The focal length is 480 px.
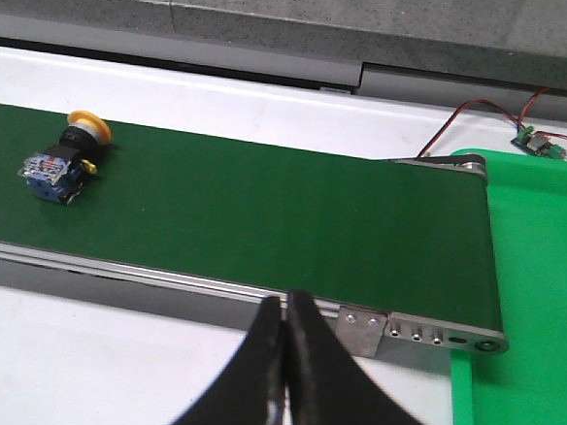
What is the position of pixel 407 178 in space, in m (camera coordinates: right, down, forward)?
(0.106, -0.030, 0.411)

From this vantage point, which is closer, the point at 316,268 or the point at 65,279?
the point at 316,268

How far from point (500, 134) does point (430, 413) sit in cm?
34.0

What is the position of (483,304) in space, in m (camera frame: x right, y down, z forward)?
(0.138, 0.063, 0.334)

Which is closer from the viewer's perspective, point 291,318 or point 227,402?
point 227,402

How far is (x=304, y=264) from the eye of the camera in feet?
1.158

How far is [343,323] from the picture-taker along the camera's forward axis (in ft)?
1.127

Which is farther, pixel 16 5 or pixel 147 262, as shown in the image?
pixel 16 5

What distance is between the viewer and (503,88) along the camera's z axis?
55.5 cm

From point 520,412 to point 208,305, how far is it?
24.1 cm

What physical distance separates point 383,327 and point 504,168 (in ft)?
0.813

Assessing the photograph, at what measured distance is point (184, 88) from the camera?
58.8 cm

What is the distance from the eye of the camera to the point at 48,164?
365 mm

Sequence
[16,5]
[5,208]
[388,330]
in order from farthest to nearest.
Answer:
[16,5], [5,208], [388,330]

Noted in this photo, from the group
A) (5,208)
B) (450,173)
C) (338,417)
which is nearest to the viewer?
(338,417)

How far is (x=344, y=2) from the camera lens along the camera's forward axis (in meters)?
0.553

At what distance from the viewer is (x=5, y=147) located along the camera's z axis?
417mm

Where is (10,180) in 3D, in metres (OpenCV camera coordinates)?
(-0.223, -0.026, 0.393)

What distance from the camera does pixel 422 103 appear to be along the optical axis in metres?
0.589

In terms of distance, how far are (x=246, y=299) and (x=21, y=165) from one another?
0.227m

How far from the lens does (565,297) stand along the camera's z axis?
41.6cm

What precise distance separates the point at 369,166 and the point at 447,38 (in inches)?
7.86

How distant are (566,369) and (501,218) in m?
0.150
